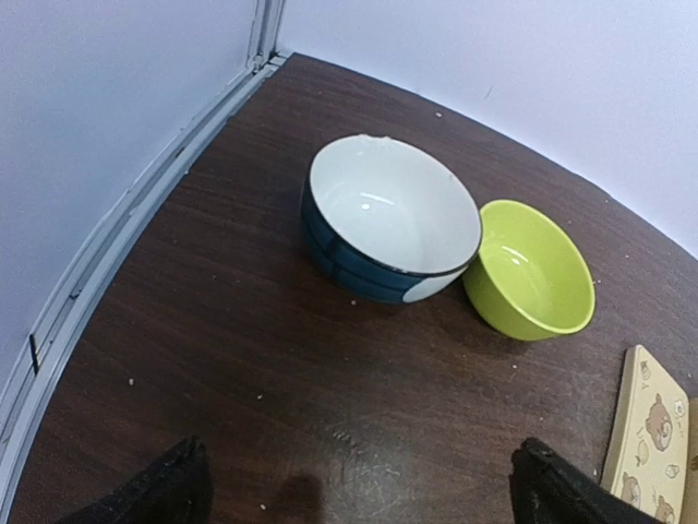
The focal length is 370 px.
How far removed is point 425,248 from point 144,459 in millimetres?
212

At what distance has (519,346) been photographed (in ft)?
0.86

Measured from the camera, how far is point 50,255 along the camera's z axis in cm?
19.1

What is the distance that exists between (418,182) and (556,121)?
0.35 m

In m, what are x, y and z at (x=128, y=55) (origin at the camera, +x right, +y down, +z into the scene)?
(-0.166, -0.157, 0.196)

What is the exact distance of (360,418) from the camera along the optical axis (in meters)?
0.20

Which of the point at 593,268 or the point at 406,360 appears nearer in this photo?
the point at 406,360

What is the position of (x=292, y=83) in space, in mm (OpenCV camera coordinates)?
(-74, -212, 368)

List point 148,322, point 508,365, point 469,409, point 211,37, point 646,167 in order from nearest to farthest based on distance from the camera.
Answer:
point 148,322 → point 469,409 → point 508,365 → point 211,37 → point 646,167

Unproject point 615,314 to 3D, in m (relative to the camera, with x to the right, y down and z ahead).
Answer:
(0.272, 0.044, 0.324)

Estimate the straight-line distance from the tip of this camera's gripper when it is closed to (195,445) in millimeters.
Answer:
47

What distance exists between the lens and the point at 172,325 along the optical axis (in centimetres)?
19.4

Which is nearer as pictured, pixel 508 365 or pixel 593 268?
pixel 508 365

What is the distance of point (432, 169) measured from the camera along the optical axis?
24.4cm

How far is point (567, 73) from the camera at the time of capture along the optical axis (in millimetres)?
389

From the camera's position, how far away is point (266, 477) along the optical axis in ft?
0.54

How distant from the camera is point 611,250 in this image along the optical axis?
389 millimetres

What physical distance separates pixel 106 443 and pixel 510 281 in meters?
0.30

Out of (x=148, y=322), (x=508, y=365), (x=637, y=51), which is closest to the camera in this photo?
(x=148, y=322)

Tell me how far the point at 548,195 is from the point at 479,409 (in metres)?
0.30

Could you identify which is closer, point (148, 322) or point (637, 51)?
point (148, 322)

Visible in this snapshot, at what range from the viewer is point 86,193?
21.6 centimetres

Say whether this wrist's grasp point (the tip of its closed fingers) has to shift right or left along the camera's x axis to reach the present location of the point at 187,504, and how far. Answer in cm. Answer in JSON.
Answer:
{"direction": "left", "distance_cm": 4.7}

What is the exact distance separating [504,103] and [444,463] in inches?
18.06

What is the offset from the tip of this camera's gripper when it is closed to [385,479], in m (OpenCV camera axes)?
(0.013, 0.061, 0.089)

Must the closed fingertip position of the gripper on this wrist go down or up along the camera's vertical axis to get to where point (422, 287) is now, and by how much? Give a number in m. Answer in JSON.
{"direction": "up", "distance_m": 0.045}

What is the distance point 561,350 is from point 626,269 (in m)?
0.21
